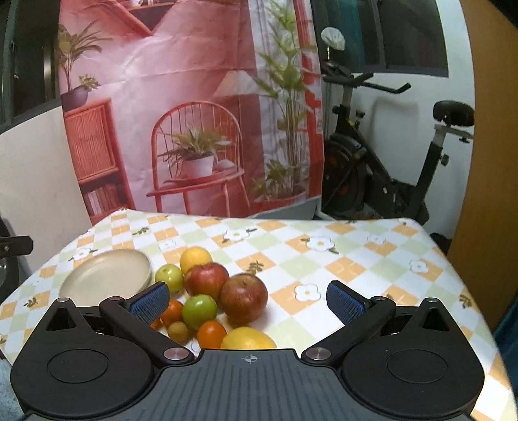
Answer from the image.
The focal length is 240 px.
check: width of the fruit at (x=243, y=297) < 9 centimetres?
yes
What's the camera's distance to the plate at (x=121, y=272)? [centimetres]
around 41.7 centimetres
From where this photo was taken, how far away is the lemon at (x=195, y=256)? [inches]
around 14.7 inches
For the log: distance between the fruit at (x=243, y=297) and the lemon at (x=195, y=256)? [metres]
around 0.125 metres
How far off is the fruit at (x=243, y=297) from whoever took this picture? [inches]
around 11.1 inches
